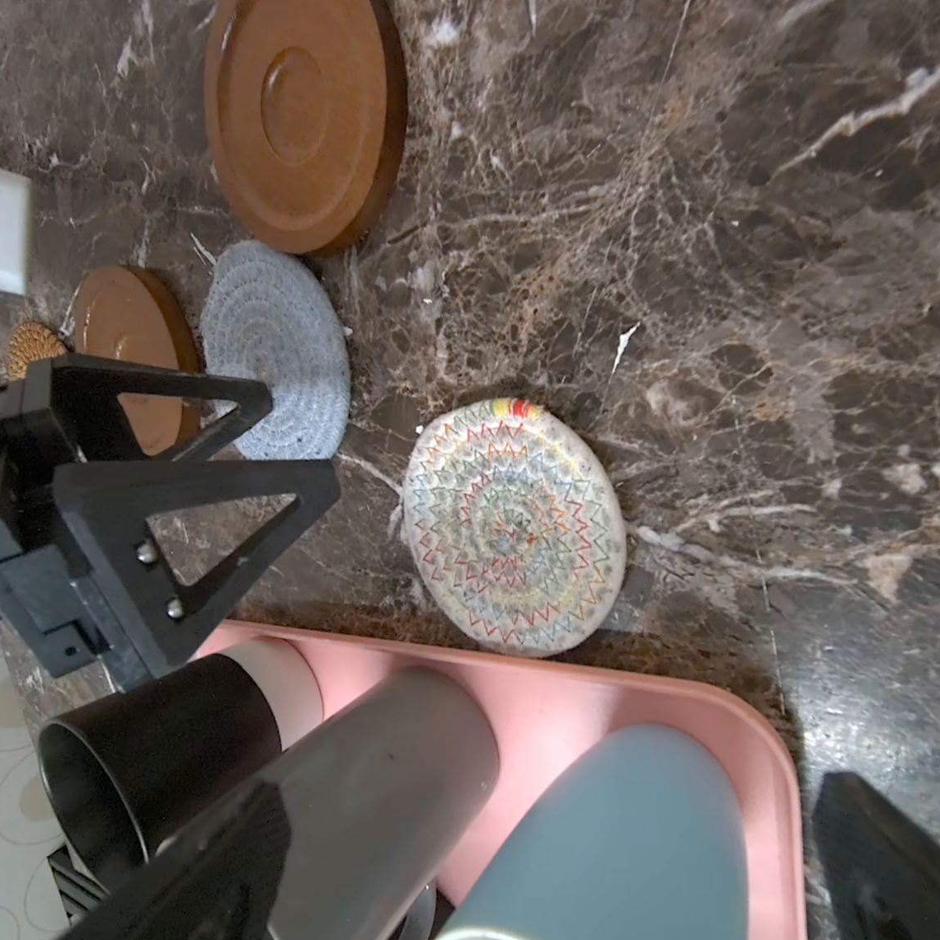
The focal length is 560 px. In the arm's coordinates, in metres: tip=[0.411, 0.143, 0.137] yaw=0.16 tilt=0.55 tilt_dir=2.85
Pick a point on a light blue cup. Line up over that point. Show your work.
Light blue cup: at (609, 901)
Where the gripper would land: (711, 563)
Error right in the picture ~ -0.002 m
Error up in the picture ~ -0.055 m
Picture right, in the arm's axes = (cos(yaw), sin(yaw)) = (cos(0.16), sin(0.16)) = (0.987, 0.159)
Picture up, in the arm's axes = (-sin(yaw), cos(yaw)) = (-0.159, 0.987)
Move = error right * picture right + error up * picture up = -0.002 * (0.987, 0.159) + (-0.055) * (-0.159, 0.987) = (0.007, -0.055) m
Goal = tip + move = (0.411, 0.143) + (0.007, -0.055) = (0.418, 0.088) m
Distance to move = sqrt(0.007**2 + (-0.055)**2) = 0.055 m
Lined up already (within 0.02 m)? 0.055 >= 0.02, so no
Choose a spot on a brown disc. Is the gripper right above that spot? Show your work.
Brown disc: at (307, 87)
Where the gripper would land: (711, 563)
Error right in the picture ~ -0.173 m
Error up in the picture ~ 0.169 m
Picture right, in the arm's axes = (cos(yaw), sin(yaw)) = (cos(0.16), sin(0.16)) = (0.987, 0.159)
Picture up, in the arm's axes = (-sin(yaw), cos(yaw)) = (-0.159, 0.987)
Move = error right * picture right + error up * picture up = -0.173 * (0.987, 0.159) + 0.169 * (-0.159, 0.987) = (-0.198, 0.139) m
Goal = tip + move = (0.411, 0.143) + (-0.198, 0.139) = (0.213, 0.282) m
Distance to move = sqrt((-0.198)**2 + 0.139**2) = 0.242 m
Lined up (within 0.02 m)? 0.242 >= 0.02, so no
